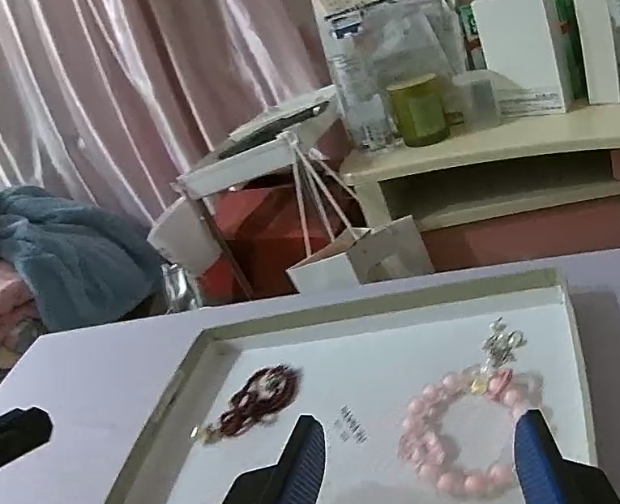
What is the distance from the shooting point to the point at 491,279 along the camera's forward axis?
12.66 inches

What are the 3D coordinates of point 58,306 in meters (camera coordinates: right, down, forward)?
(-0.574, 0.106, 1.025)

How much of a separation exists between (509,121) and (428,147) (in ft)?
0.429

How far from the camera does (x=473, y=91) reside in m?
0.684

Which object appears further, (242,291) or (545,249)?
(242,291)

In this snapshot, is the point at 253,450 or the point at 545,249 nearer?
the point at 253,450

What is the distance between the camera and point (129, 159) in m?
1.233

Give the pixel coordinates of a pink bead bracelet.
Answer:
[463, 434]

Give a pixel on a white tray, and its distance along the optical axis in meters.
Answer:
(162, 463), 0.333 meters

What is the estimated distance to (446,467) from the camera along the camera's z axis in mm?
236

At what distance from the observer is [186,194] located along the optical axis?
773mm

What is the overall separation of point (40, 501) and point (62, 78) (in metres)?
1.105

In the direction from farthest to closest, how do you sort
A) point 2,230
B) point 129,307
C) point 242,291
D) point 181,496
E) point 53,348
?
1. point 129,307
2. point 2,230
3. point 242,291
4. point 53,348
5. point 181,496

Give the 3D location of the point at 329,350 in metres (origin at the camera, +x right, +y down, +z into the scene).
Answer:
(0.014, 0.073, 0.371)

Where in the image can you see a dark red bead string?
(258, 393)

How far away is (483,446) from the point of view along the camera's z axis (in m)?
0.238

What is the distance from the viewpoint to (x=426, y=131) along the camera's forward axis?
0.692 metres

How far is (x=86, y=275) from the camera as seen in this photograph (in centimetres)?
111.3

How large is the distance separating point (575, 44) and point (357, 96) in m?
0.328

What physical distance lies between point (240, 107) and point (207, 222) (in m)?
0.436
